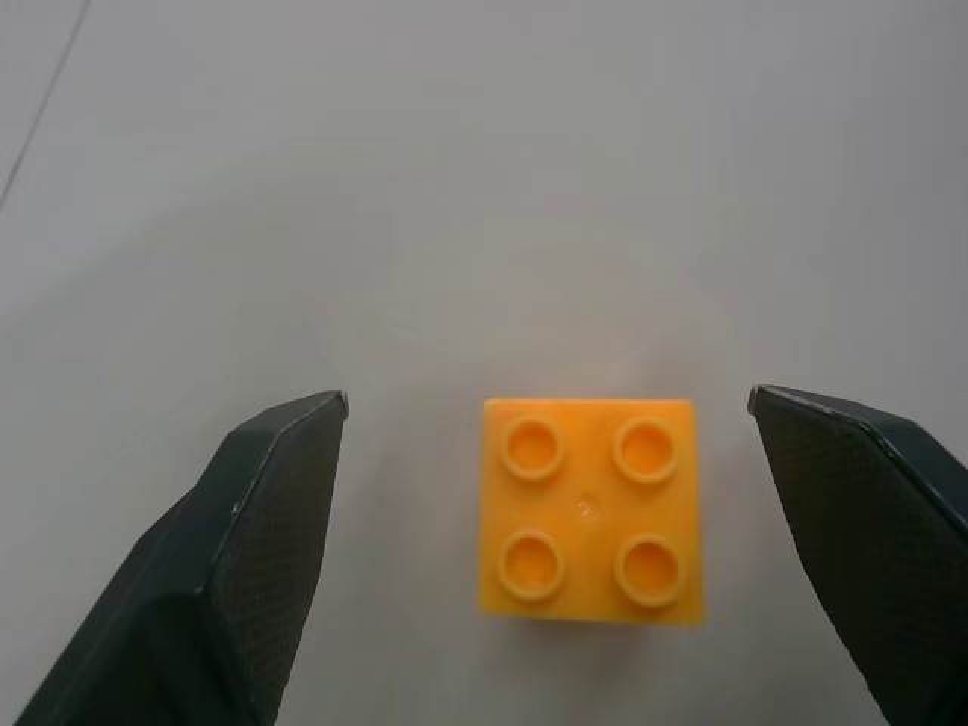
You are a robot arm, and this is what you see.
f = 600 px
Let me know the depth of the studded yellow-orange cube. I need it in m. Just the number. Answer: 0.087
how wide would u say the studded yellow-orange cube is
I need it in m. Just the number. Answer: 0.031
